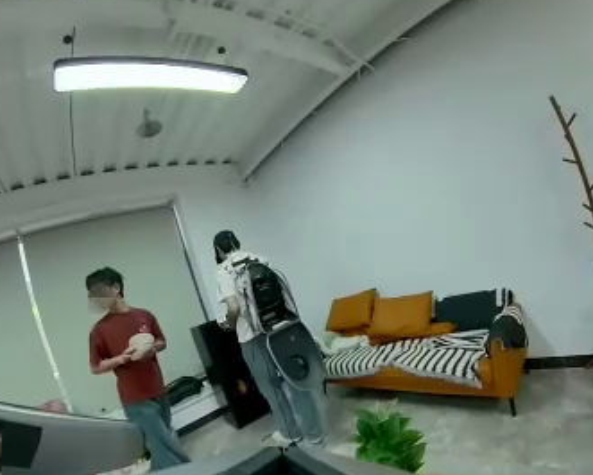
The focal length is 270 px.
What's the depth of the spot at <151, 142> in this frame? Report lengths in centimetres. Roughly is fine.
256 cm
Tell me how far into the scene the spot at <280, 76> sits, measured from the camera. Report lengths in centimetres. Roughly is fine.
237 cm
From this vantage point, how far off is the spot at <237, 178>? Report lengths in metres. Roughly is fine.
3.65 m
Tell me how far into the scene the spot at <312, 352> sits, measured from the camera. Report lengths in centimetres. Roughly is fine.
161 cm
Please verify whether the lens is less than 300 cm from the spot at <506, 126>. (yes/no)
yes
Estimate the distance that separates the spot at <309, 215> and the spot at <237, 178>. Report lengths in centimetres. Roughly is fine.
127 cm
